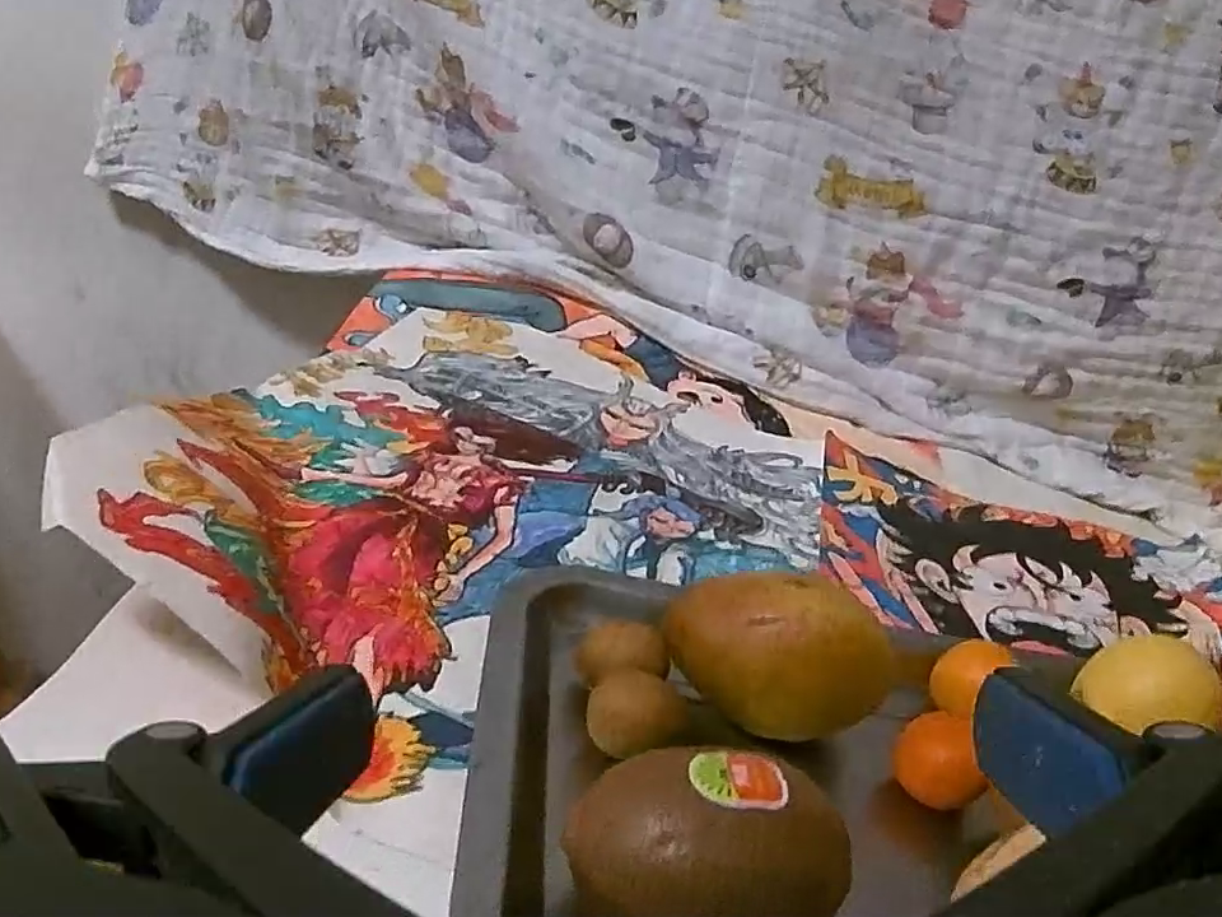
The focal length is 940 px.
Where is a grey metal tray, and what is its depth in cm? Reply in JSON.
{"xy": [504, 684], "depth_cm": 26.8}
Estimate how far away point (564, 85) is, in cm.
56.6
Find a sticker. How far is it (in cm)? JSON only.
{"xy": [738, 778], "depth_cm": 19.1}
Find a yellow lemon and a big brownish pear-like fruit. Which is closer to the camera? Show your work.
Yellow lemon: at (1147, 684), depth ≈ 31.9 cm
Big brownish pear-like fruit: at (778, 655), depth ≈ 27.7 cm
Depths: 27.7 < 31.9
Closer: big brownish pear-like fruit
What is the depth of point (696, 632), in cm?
28.8
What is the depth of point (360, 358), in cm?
47.0
